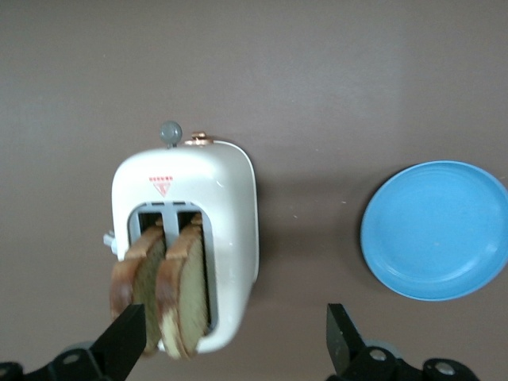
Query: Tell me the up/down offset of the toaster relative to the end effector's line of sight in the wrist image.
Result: Estimate: 6.1 centimeters up.
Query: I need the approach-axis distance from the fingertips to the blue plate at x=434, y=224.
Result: 26.5 centimeters forward.
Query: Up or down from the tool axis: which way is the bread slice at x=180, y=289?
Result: You'd move down.
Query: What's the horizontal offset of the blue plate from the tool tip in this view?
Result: About 25.9 centimeters to the right.
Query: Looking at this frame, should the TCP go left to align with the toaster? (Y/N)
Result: Y.
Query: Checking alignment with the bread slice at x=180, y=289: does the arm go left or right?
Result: Easy: left.
